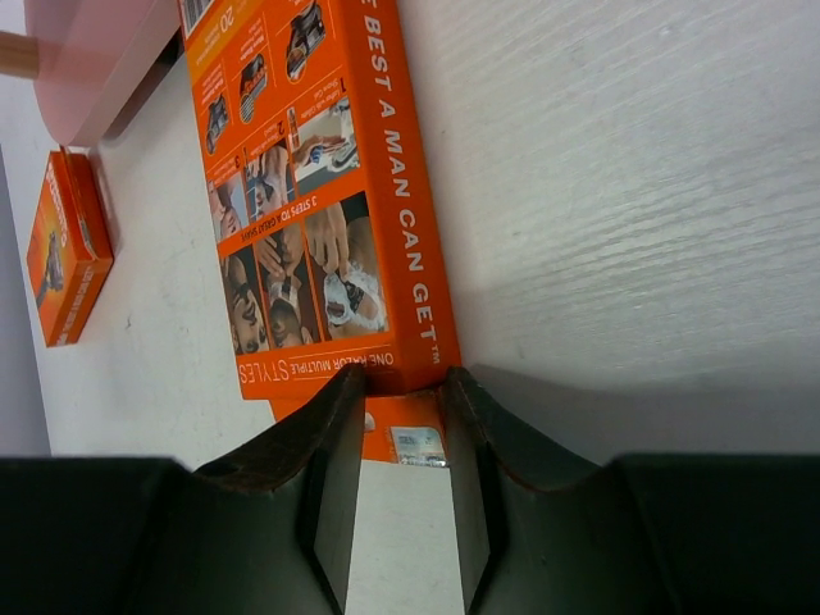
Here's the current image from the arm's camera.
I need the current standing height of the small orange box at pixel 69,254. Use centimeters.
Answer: approx. 2.6 cm
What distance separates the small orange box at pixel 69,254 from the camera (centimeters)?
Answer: approx. 38.4 cm
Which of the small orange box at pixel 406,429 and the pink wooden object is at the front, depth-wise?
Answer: the small orange box
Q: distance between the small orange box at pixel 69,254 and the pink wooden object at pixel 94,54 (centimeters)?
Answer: approx. 16.9 cm
